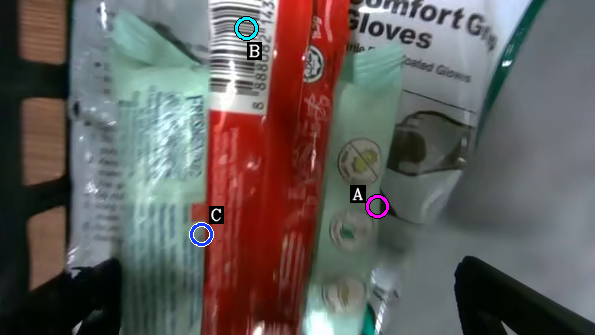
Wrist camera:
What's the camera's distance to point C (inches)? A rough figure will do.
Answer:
3
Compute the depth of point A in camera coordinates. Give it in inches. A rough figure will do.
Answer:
3
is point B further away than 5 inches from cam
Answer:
nope
